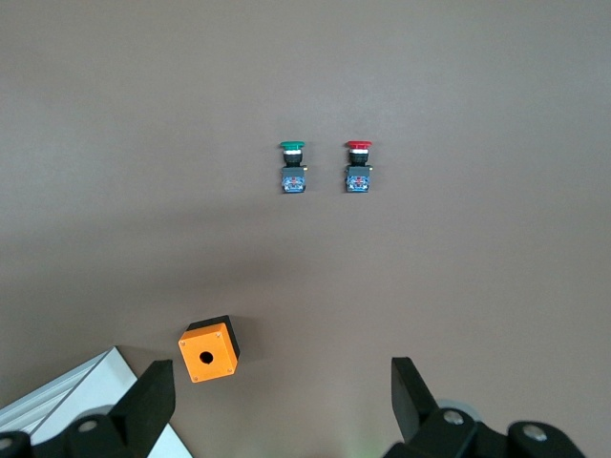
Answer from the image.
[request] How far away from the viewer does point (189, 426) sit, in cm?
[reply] 69.4 centimeters
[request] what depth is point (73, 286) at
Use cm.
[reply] 63.5 centimeters
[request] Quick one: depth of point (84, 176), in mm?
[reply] 597 millimeters
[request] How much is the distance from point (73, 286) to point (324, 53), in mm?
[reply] 570 millimeters
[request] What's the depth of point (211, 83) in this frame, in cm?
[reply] 56.7 centimeters
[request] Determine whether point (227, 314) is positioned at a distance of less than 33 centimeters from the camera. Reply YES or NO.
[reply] NO
